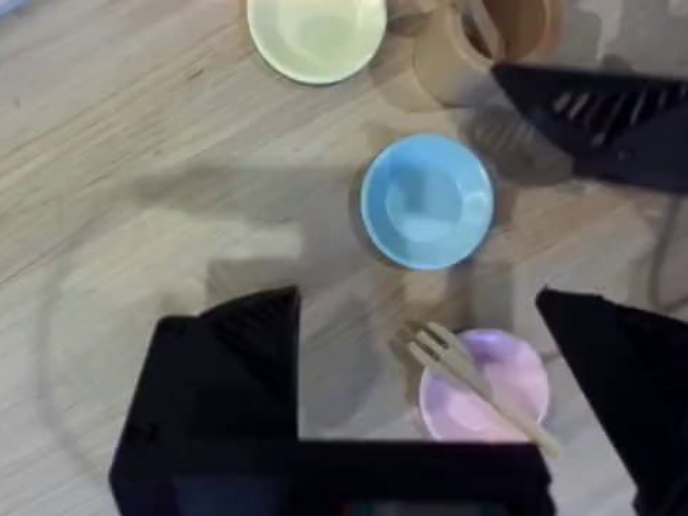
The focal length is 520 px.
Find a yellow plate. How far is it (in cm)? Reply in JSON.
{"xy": [317, 36], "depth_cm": 30.8}
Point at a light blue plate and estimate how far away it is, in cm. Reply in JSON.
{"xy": [426, 188], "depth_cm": 31.5}
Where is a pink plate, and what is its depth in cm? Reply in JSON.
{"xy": [465, 420], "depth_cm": 31.9}
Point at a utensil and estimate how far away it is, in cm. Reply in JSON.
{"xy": [439, 350], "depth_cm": 30.5}
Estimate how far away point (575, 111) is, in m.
0.222
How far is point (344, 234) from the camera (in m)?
0.316
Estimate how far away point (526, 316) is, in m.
0.325
